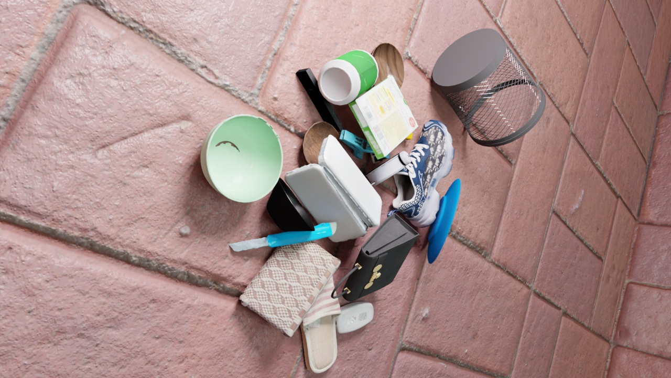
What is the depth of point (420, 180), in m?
1.124
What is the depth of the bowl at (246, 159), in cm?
83.8
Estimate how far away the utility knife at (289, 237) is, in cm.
92.8
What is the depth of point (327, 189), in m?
0.938
